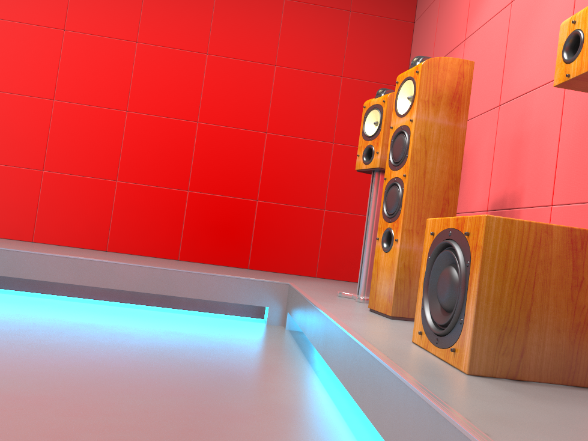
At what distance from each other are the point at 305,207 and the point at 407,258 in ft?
6.32

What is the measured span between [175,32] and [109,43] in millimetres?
464

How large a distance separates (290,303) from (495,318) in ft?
5.80

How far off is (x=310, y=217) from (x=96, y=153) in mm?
1587

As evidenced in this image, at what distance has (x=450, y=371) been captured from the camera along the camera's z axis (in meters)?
1.20

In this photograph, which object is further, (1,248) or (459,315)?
(1,248)

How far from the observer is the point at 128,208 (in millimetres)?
3748

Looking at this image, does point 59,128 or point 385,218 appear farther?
point 59,128

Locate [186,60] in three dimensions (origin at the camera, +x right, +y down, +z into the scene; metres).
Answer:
(-0.77, -1.15, 3.82)

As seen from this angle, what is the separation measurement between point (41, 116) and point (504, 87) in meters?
2.99

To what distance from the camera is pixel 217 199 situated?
12.5 ft

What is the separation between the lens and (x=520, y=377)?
3.93 feet

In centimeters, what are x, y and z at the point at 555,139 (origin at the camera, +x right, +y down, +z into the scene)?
(99, -31, 203)

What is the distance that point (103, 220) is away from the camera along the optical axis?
3.73m

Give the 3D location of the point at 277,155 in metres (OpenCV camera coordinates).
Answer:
(-0.12, -0.48, 3.89)

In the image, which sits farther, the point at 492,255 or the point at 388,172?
the point at 388,172

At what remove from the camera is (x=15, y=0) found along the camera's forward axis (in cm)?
369

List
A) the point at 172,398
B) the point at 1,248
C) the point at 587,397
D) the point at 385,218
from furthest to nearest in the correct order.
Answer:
the point at 1,248 → the point at 385,218 → the point at 172,398 → the point at 587,397

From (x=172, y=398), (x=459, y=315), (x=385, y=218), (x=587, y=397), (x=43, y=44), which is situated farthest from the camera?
(x=43, y=44)

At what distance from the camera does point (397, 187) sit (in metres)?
2.10

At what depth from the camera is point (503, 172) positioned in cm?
239

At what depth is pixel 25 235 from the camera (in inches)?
144

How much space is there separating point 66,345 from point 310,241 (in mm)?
2174
